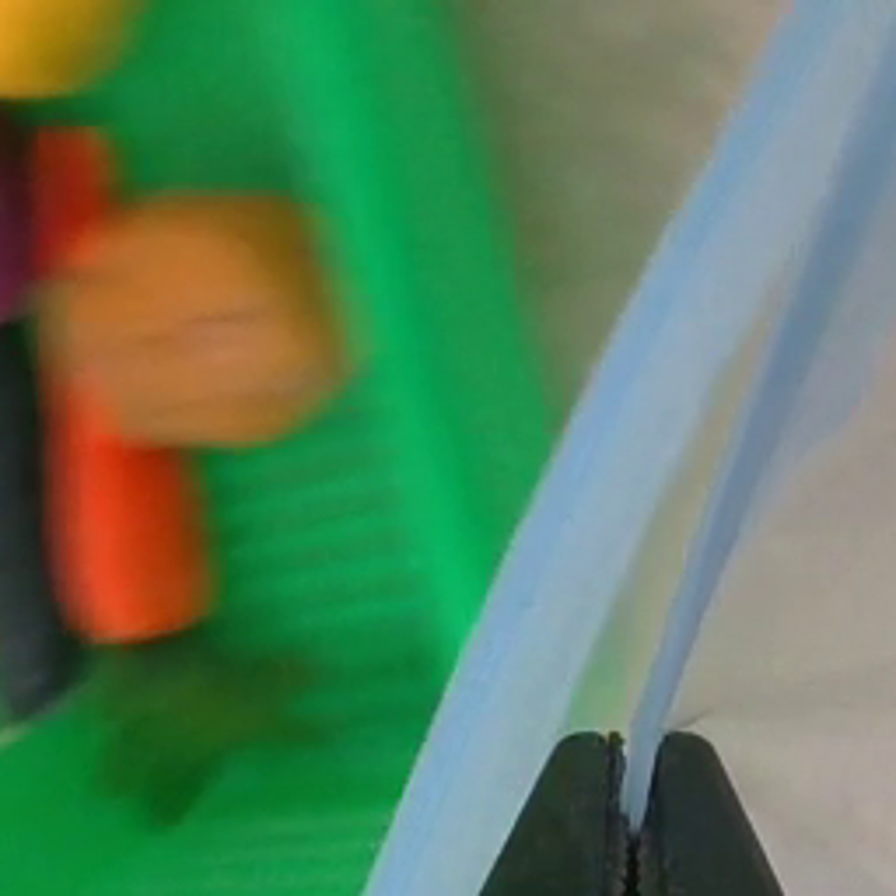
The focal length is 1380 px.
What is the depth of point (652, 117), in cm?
32.8
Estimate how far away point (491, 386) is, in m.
0.305
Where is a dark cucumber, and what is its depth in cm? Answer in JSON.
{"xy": [33, 656], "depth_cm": 39.8}
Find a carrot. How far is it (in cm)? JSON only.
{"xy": [131, 561], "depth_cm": 37.7}
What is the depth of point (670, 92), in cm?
32.6
